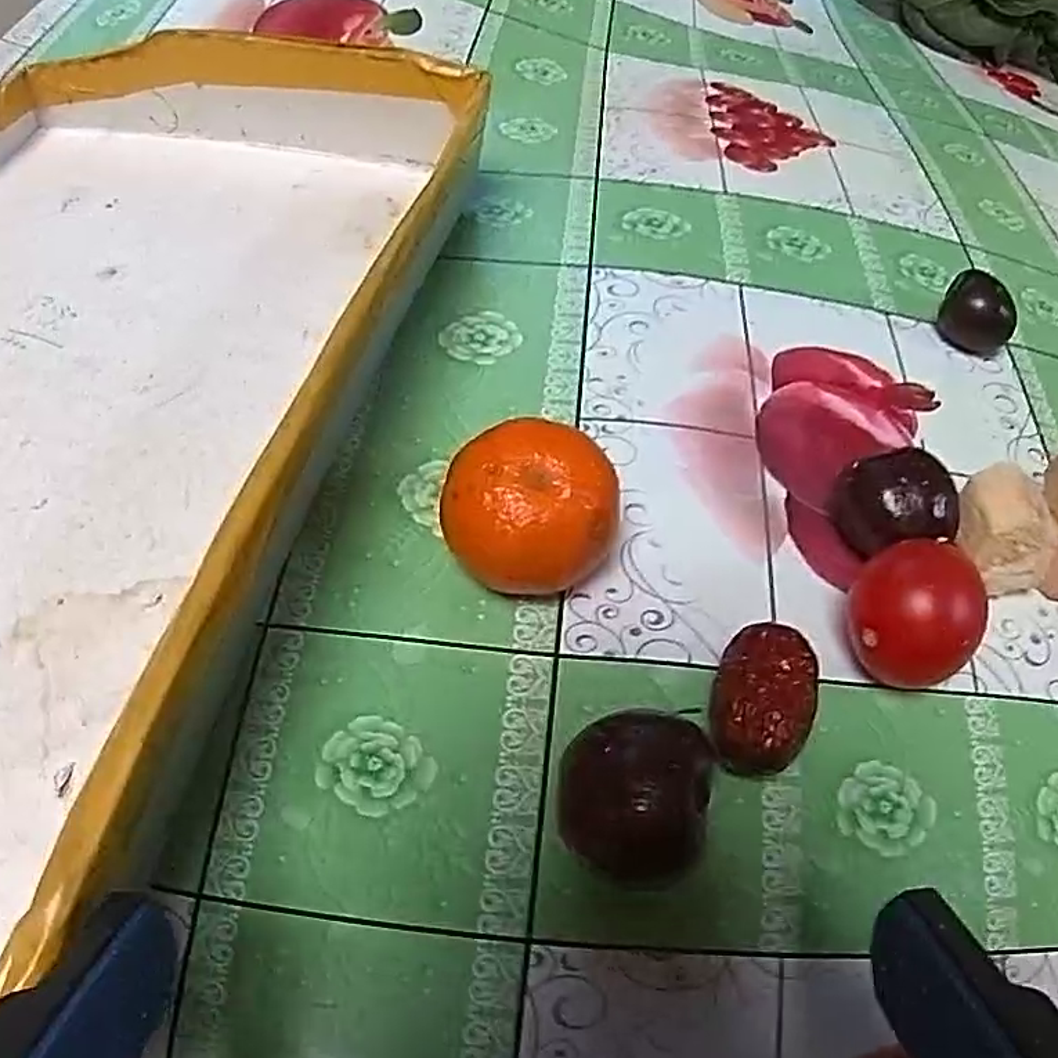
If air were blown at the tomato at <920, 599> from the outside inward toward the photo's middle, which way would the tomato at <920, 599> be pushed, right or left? left
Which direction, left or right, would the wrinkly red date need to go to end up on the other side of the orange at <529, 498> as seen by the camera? left
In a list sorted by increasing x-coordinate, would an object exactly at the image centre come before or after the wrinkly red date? before
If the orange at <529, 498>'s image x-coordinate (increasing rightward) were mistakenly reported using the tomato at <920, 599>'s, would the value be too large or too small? too large
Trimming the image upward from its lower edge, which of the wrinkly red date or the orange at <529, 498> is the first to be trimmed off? the wrinkly red date
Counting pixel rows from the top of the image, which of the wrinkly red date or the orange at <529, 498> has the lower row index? the orange
